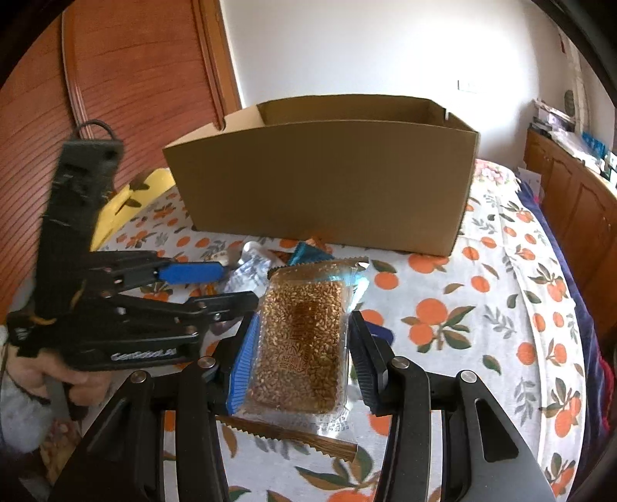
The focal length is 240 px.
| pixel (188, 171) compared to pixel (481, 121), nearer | pixel (188, 171) |
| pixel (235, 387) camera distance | 7.1 centimeters |
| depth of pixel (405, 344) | 14.8 centimeters |
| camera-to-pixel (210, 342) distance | 17.1 centimeters |
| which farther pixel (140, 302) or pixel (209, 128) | pixel (209, 128) |
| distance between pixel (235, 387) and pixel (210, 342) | 11.4 centimeters |
